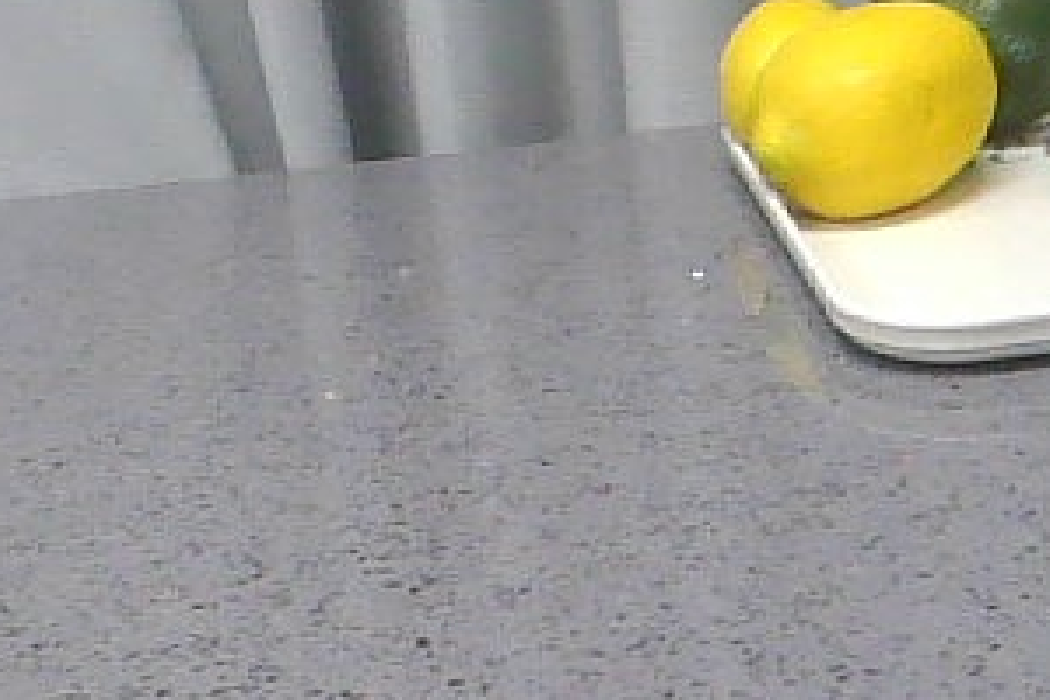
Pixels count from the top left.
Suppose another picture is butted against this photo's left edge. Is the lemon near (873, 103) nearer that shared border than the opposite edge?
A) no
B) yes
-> A
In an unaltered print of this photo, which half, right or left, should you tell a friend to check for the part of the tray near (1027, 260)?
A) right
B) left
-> A
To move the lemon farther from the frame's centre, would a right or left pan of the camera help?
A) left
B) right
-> A
